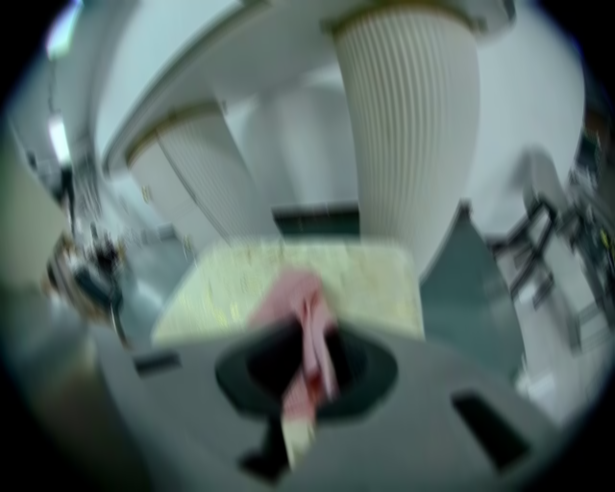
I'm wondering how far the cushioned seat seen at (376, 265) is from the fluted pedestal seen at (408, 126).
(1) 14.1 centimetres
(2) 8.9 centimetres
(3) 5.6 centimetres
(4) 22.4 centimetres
4

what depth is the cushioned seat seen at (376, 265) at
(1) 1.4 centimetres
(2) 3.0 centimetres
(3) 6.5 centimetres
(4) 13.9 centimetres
4

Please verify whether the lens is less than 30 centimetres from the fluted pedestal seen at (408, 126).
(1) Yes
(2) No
1

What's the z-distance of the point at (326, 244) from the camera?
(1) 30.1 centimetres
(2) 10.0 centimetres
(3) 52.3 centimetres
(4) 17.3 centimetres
4

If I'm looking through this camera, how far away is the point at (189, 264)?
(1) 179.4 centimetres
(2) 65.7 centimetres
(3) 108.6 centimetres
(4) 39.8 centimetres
3

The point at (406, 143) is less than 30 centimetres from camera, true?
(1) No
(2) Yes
2

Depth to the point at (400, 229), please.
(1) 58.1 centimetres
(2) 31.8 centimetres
2

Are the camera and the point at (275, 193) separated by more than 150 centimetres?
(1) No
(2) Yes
1

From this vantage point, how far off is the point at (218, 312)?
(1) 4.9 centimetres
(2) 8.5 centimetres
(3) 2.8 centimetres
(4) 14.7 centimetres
4

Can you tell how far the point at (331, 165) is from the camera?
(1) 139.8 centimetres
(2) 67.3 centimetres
2

